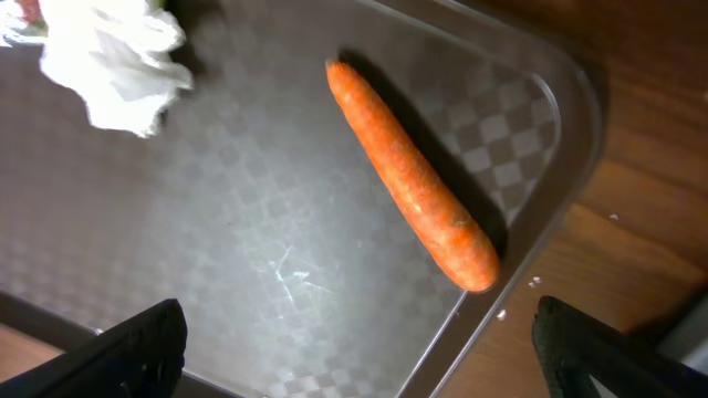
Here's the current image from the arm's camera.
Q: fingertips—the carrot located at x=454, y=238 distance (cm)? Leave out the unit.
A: 9.5
